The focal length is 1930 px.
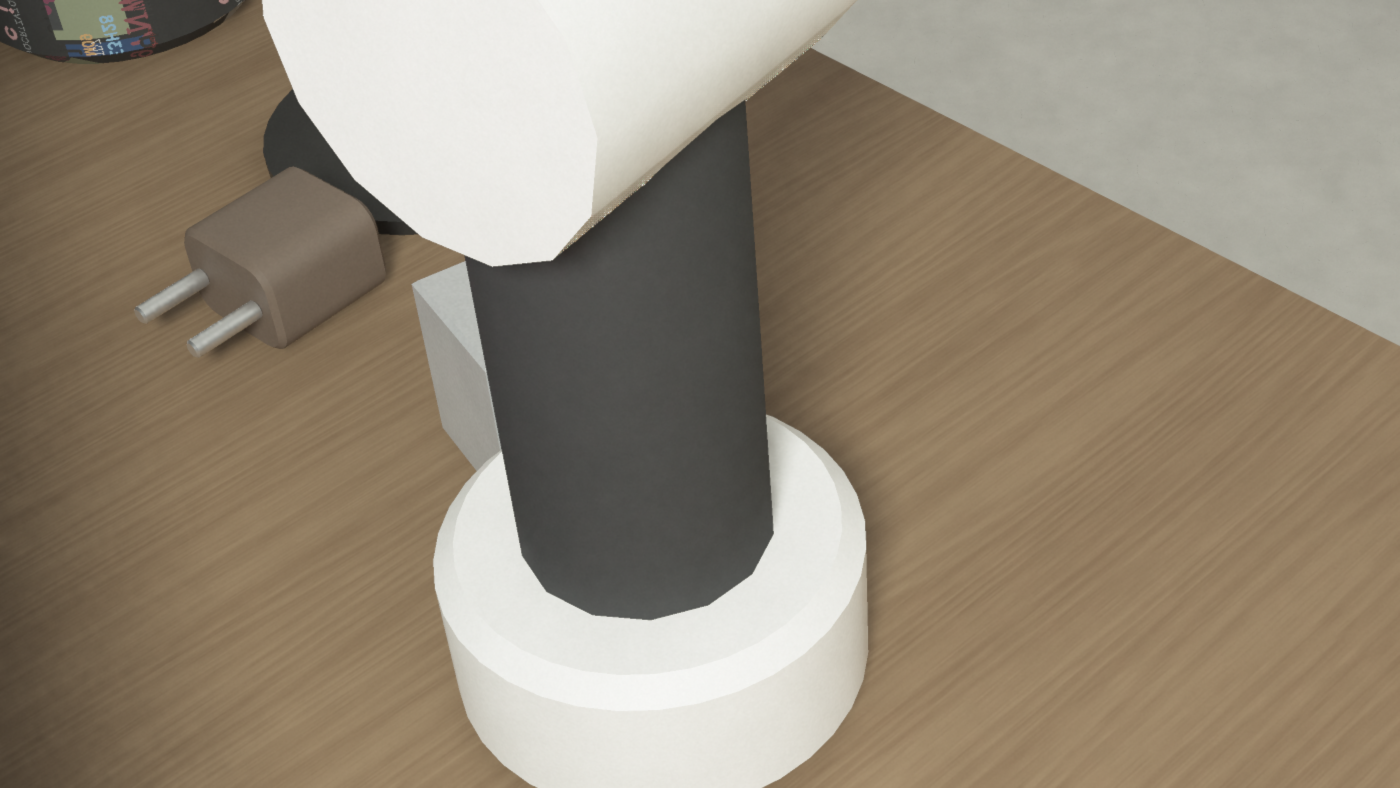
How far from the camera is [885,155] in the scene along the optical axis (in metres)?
0.47

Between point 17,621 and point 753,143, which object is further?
point 753,143

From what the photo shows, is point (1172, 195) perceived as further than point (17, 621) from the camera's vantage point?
Yes

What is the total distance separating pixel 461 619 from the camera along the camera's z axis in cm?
32.1

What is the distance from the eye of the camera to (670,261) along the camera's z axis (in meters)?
0.27

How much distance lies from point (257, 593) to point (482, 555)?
0.222 ft

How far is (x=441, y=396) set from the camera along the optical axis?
0.40 meters

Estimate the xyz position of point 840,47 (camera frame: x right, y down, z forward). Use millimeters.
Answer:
(163, -401, 2235)

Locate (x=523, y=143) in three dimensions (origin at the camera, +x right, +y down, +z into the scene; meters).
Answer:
(-0.022, -0.031, 0.238)

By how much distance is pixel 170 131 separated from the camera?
0.50m

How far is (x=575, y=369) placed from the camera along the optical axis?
0.921 ft

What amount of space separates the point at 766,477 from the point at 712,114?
82mm

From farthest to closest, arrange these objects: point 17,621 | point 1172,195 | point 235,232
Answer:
point 1172,195 > point 235,232 > point 17,621

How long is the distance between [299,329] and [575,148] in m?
0.21

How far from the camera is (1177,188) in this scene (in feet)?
6.51

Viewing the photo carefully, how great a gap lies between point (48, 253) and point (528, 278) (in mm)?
234

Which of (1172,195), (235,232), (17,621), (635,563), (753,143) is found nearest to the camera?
(635,563)

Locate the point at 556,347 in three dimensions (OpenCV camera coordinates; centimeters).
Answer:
(-2.1, -0.7, 27.8)

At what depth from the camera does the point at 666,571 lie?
309 mm

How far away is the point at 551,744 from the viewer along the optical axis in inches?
12.52

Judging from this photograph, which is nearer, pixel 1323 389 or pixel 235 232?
pixel 1323 389

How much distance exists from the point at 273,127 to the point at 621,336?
0.24 meters

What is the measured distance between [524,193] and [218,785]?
14.8 centimetres
